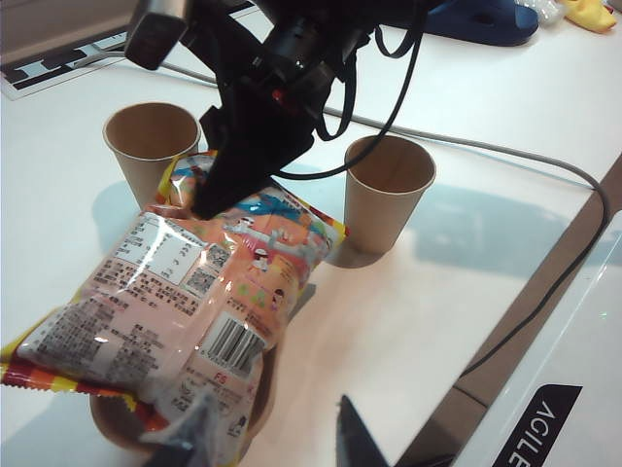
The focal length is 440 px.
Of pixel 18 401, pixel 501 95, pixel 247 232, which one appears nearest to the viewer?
pixel 247 232

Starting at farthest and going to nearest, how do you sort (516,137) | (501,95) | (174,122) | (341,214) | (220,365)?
(501,95) > (516,137) > (341,214) > (174,122) > (220,365)

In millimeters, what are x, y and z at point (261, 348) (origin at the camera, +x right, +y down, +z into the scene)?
(-32, 63, 246)

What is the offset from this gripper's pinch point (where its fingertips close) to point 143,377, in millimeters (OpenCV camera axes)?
(-75, 30, 117)

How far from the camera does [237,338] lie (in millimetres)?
234

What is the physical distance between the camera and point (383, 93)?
0.590 m

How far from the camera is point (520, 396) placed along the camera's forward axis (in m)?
0.346

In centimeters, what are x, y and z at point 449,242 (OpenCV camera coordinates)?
(12.9, 0.8, 43.7)

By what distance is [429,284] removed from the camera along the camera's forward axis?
40.4 cm

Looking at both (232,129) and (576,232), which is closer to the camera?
(232,129)

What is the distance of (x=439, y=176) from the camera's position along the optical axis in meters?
0.499

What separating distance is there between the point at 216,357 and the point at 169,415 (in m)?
0.035

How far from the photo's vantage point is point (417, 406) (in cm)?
33.2

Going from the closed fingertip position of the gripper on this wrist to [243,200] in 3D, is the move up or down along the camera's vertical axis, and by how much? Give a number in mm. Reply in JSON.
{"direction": "up", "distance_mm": 59}

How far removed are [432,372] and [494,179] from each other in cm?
25.4

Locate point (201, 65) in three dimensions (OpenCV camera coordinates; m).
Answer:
(-0.156, -0.224, 0.588)

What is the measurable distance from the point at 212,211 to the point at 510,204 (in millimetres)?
350

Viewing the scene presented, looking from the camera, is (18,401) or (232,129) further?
(18,401)

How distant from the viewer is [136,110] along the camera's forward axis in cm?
38.1

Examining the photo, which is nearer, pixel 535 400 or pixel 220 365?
pixel 220 365

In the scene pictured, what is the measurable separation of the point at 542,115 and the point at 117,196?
0.536 meters

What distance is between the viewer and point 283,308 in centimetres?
26.1

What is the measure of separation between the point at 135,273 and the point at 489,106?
1.730 ft

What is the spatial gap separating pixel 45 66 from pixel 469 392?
0.938 meters

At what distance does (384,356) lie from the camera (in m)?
0.355

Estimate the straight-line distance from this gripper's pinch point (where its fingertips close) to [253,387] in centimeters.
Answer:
15.7

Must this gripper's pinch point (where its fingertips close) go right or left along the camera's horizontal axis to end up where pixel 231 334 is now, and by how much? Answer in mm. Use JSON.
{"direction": "left", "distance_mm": 37}
